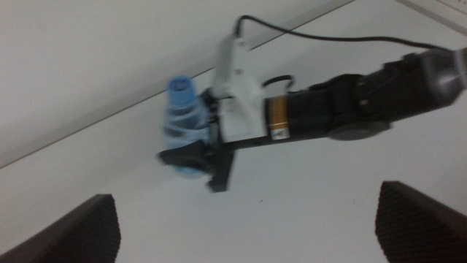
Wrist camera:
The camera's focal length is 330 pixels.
[request] How far is the bottle seen at (187, 112) from the end effector fingertips, in mm? Format: JSON
[reply] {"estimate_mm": 292}
[request] Left or right: where is the blue cap seen at (180, 86) relative to the jaws? Format: JSON
[reply] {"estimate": "left"}
[request] How far must you still advance to be level with the blue cap seen at (180, 86), in mm? Format: JSON
[reply] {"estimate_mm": 291}
